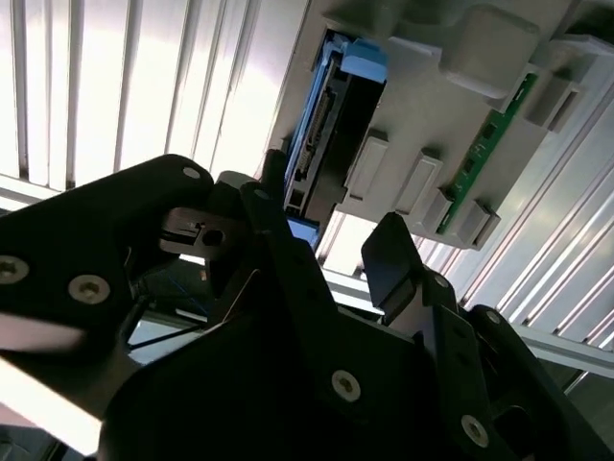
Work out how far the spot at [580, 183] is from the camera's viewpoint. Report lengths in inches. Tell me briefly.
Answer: Seen from the camera, the spot at [580, 183] lies at a depth of 12.9 in.
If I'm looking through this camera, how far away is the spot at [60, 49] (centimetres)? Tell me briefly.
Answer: Measured from the camera, the spot at [60, 49] is 28.2 cm away.
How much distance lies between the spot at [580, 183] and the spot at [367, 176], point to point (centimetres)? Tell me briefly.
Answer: As the crow flies, the spot at [580, 183] to the spot at [367, 176] is 18.9 cm.
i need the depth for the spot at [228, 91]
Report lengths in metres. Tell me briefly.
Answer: The spot at [228, 91] is at a depth of 0.295 m.
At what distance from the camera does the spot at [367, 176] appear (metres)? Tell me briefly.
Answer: The z-distance from the camera to the spot at [367, 176] is 0.312 m.
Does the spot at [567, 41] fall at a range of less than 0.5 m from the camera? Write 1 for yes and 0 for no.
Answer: 1
